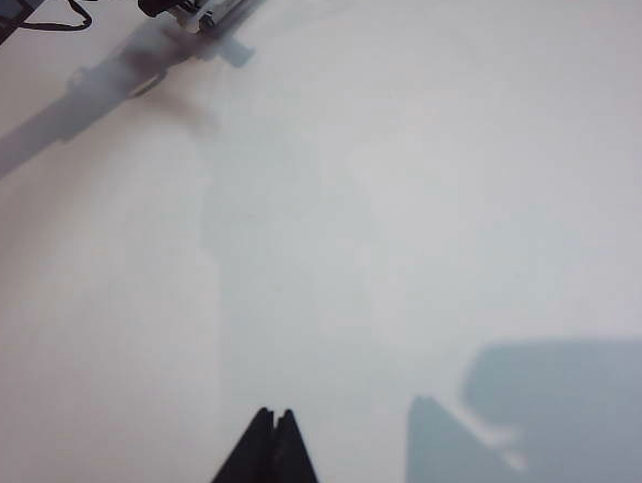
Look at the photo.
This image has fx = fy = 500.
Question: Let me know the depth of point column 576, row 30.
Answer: 25.2 cm.

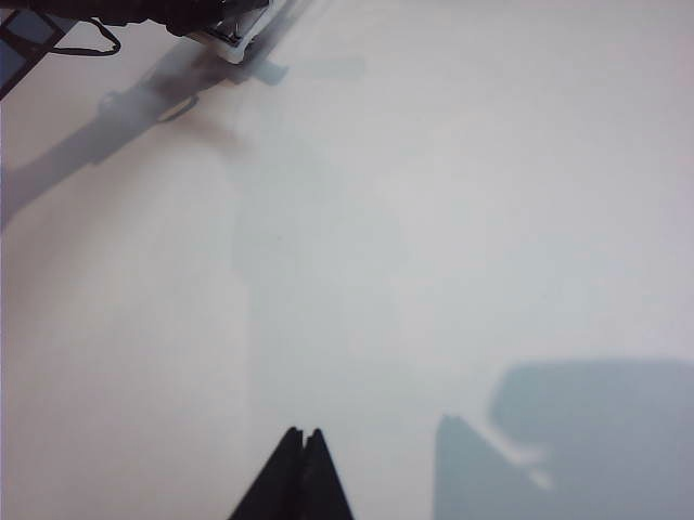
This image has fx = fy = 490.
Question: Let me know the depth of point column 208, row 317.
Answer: 28.5 cm.

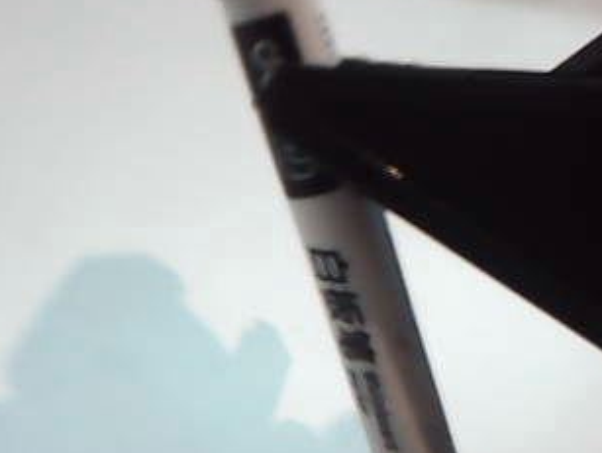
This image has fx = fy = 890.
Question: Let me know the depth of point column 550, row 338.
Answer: 39.8 cm.

